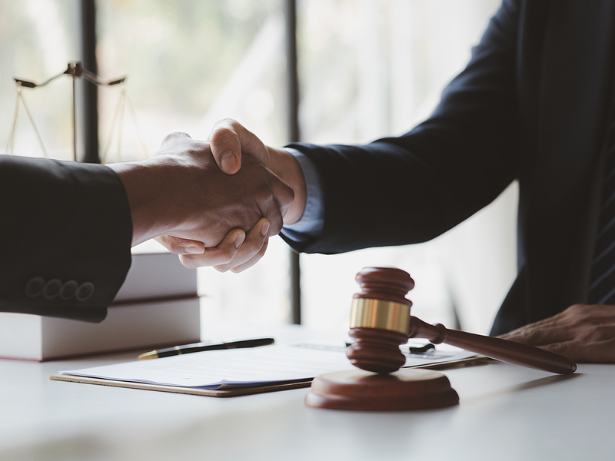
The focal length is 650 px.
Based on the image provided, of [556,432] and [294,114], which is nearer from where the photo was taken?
[556,432]

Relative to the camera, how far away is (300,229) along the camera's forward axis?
4.12 feet

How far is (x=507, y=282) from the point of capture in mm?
3255

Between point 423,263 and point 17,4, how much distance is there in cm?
277

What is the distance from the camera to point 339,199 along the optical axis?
121 cm

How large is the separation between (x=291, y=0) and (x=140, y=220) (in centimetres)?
371

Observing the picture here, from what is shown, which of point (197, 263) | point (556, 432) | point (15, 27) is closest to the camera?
point (556, 432)

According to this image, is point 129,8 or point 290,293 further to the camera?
point 290,293

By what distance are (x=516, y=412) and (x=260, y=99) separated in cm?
373

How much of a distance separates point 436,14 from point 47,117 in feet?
8.02

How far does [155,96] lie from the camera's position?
3706 millimetres

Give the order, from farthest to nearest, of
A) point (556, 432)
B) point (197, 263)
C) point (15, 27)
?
point (15, 27)
point (197, 263)
point (556, 432)

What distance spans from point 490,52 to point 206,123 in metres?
2.52

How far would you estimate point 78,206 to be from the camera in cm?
66

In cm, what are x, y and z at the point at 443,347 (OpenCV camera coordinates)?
(22, 19, 105)

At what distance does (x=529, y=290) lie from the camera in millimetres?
1407

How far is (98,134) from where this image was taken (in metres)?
3.28

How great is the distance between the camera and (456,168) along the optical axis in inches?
58.5

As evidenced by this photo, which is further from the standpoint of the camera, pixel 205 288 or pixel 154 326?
pixel 205 288

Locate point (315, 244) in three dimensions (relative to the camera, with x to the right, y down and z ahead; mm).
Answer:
(15, 27, 1219)

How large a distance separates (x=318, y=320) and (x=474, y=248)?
49.0 inches

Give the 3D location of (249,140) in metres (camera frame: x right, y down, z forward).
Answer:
(-0.10, -0.15, 1.07)

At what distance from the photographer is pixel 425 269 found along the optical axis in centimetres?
426
